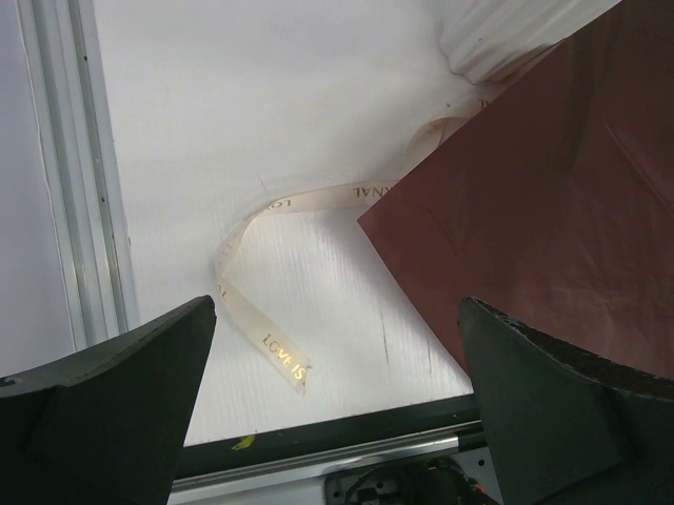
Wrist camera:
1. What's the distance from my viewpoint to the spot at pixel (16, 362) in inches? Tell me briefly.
Estimated at 14.1 inches.
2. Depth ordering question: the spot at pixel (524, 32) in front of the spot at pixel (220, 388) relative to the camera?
Yep
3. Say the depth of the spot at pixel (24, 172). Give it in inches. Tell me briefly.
Around 13.9 inches.
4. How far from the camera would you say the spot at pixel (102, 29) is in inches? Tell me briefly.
The depth is 12.9 inches.
